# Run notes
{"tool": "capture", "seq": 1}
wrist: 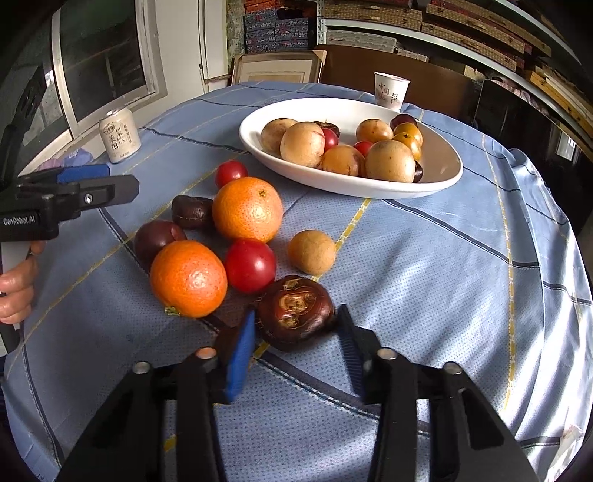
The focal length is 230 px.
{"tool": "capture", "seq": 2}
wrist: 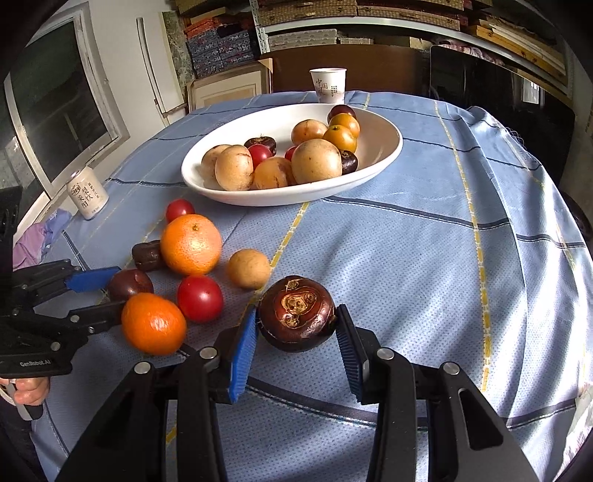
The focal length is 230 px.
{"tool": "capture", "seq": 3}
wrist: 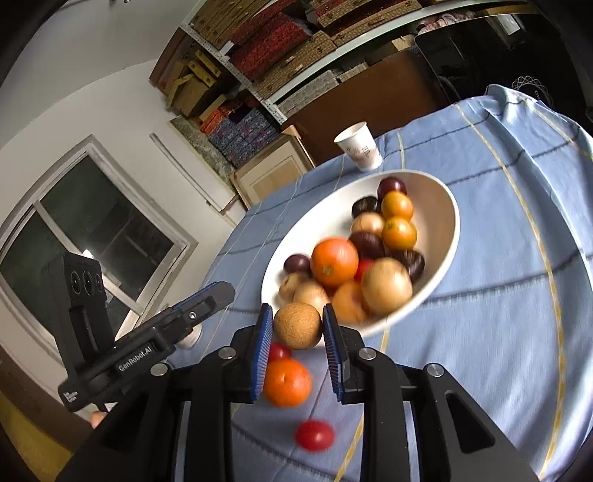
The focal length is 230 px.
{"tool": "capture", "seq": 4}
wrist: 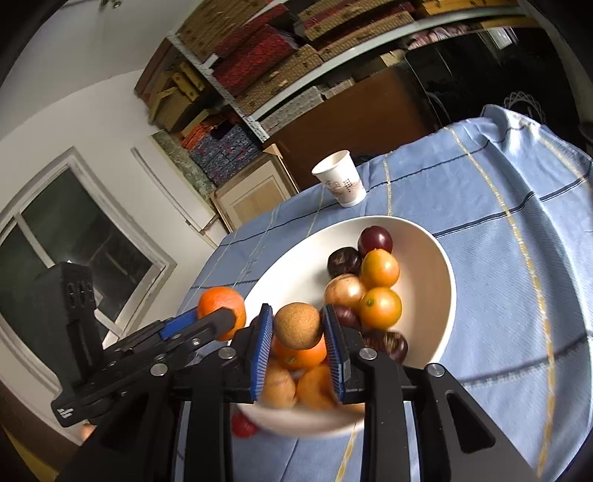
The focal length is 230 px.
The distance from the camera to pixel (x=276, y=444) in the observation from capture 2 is 90mm.
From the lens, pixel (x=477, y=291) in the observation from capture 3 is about 147mm away.
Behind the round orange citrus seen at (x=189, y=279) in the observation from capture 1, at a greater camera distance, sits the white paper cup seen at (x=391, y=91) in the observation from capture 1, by 231mm.
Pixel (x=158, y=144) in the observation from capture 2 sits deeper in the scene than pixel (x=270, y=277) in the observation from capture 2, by 272mm.
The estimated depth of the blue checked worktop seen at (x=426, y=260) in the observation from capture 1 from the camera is 154mm.
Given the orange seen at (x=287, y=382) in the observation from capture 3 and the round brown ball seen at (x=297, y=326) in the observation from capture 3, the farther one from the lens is the orange.
